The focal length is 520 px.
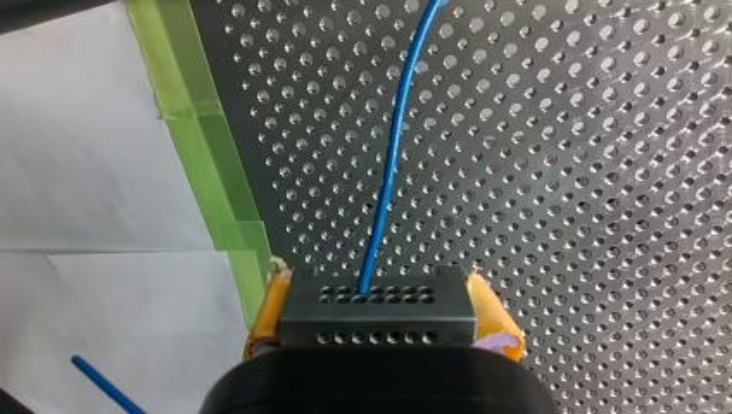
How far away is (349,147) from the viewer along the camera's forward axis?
1.297 feet

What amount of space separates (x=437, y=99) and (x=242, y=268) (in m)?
0.23

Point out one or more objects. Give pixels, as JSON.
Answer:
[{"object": "blue cable", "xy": [391, 156]}, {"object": "black connector", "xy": [380, 319]}]

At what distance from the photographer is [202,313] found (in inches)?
19.59

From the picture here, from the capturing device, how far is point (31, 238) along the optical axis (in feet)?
1.63

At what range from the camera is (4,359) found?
0.59 meters

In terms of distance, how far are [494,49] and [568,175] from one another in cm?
10.6

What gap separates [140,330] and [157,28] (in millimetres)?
301

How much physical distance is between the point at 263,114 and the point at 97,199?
0.595 feet

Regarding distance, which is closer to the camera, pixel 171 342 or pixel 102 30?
pixel 102 30

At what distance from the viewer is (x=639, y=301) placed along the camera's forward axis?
16.18 inches

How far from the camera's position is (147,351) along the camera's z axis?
54.1 cm

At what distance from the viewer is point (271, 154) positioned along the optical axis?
40.8 centimetres

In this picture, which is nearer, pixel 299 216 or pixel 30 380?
pixel 299 216

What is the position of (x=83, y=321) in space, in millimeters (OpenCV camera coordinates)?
(-293, 103, 538)

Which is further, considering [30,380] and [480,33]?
[30,380]

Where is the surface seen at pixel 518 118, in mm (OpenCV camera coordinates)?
(106, -73, 365)

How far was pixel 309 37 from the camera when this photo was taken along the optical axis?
1.197 feet
